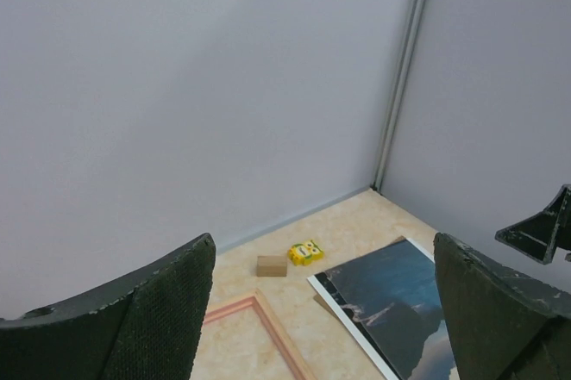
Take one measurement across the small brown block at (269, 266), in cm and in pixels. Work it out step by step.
True size ≈ 5.8 cm
Edges: (257, 266), (286, 266)
Size in pixels = 286 - 257 = 29 px
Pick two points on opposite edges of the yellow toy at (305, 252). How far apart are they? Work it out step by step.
True size ≈ 6.4 cm
Edges: (291, 260), (317, 246)
Size in pixels = sqrt((317 - 291)^2 + (260 - 246)^2) = 30 px
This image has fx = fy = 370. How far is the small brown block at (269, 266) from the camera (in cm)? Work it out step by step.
Depth = focal length * true size / size in pixels = 370 * 5.8 / 29 = 74.0 cm
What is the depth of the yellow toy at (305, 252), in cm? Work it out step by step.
Depth = focal length * true size / size in pixels = 370 * 6.4 / 30 = 78.9 cm
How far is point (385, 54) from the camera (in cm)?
89.4
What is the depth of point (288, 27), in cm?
67.0
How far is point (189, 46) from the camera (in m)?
0.564
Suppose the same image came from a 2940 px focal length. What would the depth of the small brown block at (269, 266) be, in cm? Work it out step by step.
Depth = focal length * true size / size in pixels = 2940 * 5.8 / 29 = 588.0 cm
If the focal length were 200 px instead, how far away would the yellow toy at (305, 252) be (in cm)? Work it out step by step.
Depth = focal length * true size / size in pixels = 200 * 6.4 / 30 = 42.7 cm
